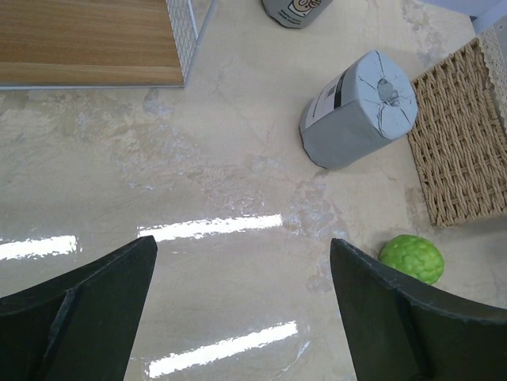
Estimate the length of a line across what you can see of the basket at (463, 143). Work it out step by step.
Physical size ≈ 23.8 cm
Opposite edges: (437, 64), (479, 218)
Size in the image = sqrt((479 - 437)^2 + (218 - 64)^2) = 160 px
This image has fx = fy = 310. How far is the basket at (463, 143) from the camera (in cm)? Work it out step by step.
Distance from the camera = focal length * physical size / size in the image = 310 * 23.8 / 160 = 46.1 cm
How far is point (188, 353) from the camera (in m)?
0.305
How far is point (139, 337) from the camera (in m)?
0.291
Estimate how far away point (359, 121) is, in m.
0.340
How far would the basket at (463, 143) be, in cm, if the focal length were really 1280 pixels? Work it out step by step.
Distance from the camera = focal length * physical size / size in the image = 1280 * 23.8 / 160 = 190.4 cm
